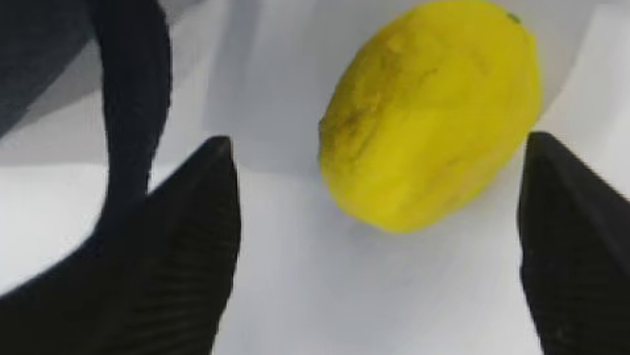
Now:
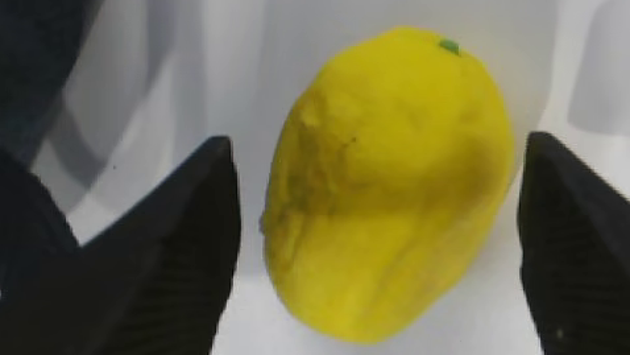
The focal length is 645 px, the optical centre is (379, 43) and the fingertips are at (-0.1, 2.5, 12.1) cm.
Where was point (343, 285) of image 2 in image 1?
[395, 181]
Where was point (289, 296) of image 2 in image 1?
[344, 183]
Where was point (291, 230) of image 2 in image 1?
[361, 131]
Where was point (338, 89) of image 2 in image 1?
[425, 30]
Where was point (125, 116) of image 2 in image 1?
[177, 12]
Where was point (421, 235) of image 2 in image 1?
[467, 155]
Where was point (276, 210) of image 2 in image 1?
[344, 114]
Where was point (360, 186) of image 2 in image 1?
[431, 107]
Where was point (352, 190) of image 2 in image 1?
[423, 109]
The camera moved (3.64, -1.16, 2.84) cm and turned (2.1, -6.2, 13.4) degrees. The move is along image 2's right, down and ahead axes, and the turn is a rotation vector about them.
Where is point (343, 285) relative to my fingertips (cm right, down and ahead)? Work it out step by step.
Same point in image 1: (395, 181)
Lens distortion: small
Corrected for the turn = (395, 181) rotated by (-2.1, 6.2, -13.4) degrees = (500, 192)
Shift in x = 500 - 343 = 157 px
Pixels from centre = 500 - 379 = 121 px
Depth = (focal length * move right - pixels from centre * move ahead) / shift = (645 * 3.64 - 121 * 2.84) / 157 = (2347.8 - 343.64) / 157 = 2004.16 / 157 = 12.8 cm
Right of the camera = (x - centre x) * depth / focal length = (343 - 379) * 12.8 / 645 = -0.7 cm
Down from the camera = (y - centre y) * depth / focal length = (285 - 43) * 12.8 / 645 = 4.8 cm
Offset = (right, down, depth) - fingertips = (-0.7, 4.8, 12.8) - (-0.1, 2.5, 12.1) = (-0.6, 2.3, 0.7) cm
Would closing now pinch that exact spot? no
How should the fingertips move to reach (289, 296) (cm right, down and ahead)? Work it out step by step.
Same point in image 1: (344, 183)
Lens distortion: small
Corrected for the turn = (344, 183) rotated by (-2.1, 6.2, -13.4) degrees = (450, 204)
Shift in x = 450 - 289 = 161 px
Pixels from centre = 450 - 379 = 71 px
Depth = (focal length * move right - pixels from centre * move ahead) / shift = (645 * 3.64 - 71 * 2.84) / 161 = (2347.8 - 201.64) / 161 = 2146.16 / 161 = 13.3 cm
Right of the camera = (x - centre x) * depth / focal length = (289 - 379) * 13.3 / 645 = -1.9 cm
Down from the camera = (y - centre y) * depth / focal length = (296 - 43) * 13.3 / 645 = 5.2 cm
Offset = (right, down, depth) - fingertips = (-1.9, 5.2, 13.3) - (-0.1, 2.5, 12.1) = (-1.8, 2.7, 1.2) cm
Would closing now pinch that exact spot? no
